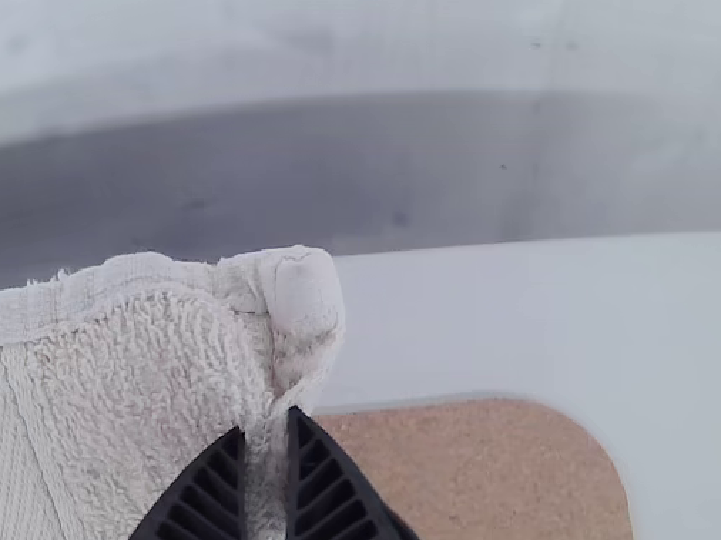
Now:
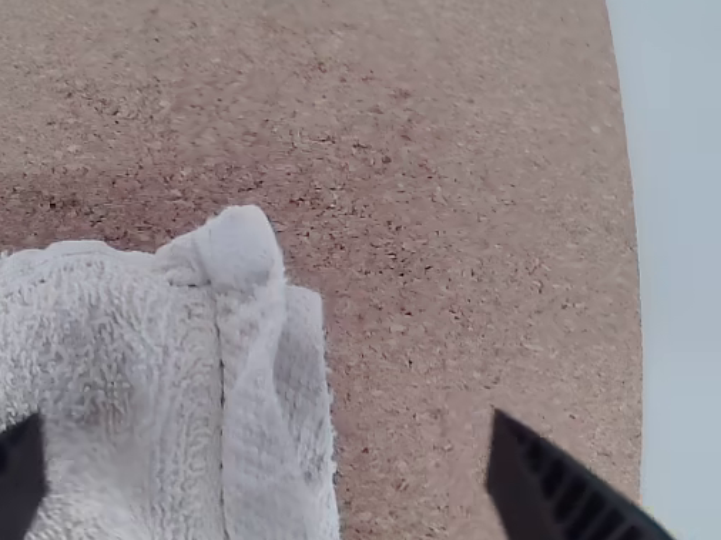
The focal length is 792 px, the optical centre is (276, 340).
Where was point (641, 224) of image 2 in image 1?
out of view
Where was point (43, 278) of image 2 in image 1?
moved
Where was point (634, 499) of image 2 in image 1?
out of view
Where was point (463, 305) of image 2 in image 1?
out of view
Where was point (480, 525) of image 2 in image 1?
out of view
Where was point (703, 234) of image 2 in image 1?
out of view
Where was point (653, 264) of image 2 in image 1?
out of view
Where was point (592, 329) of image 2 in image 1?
out of view
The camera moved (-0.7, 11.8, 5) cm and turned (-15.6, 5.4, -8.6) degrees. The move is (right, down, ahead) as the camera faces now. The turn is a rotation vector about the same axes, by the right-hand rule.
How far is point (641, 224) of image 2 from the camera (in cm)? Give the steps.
In image 1: out of view, so can't triangulate
Estimated depth ≈ 17.1 cm
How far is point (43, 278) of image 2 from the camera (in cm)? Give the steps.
In image 1: it moved, so can't triangulate
Estimated depth ≈ 13.0 cm
